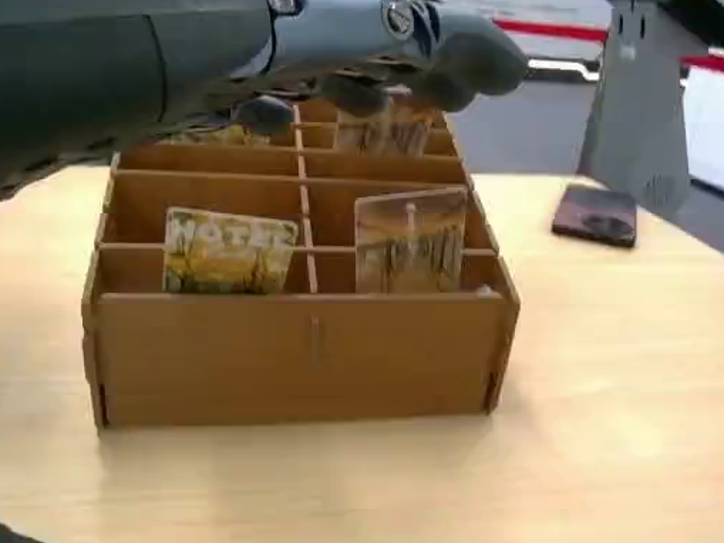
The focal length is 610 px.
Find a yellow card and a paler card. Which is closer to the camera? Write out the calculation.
Yellow card: at (231, 250), depth ~ 27.5 cm
Paler card: at (408, 242), depth ~ 30.6 cm
Compare the depths: 27.5 < 30.6
Answer: yellow card
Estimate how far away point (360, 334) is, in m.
0.303
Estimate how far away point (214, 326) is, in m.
0.285
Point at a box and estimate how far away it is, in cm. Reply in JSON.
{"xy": [302, 351], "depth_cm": 30.0}
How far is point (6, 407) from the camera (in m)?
0.303
